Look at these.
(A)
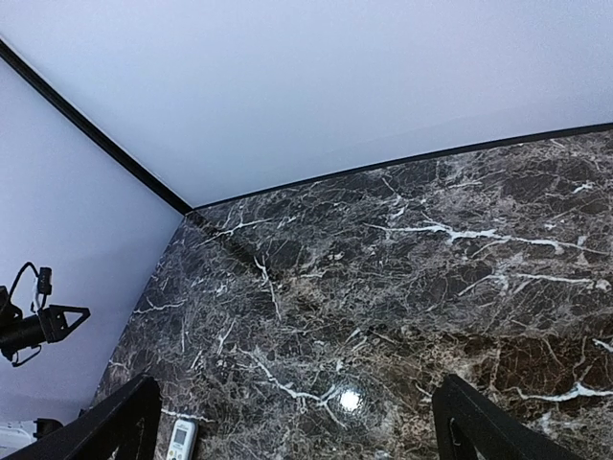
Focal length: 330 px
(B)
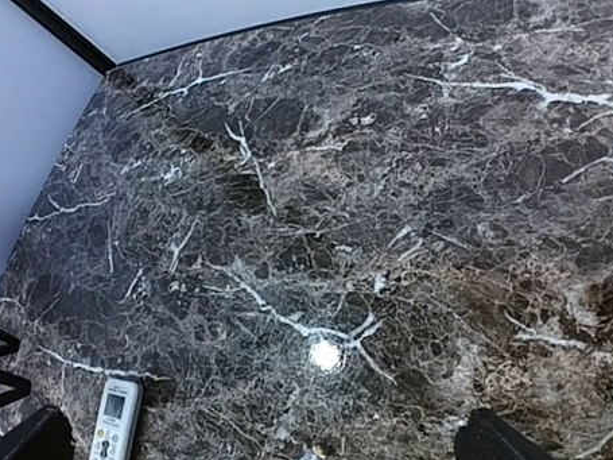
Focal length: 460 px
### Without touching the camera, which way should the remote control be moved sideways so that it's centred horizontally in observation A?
right

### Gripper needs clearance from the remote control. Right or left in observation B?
right

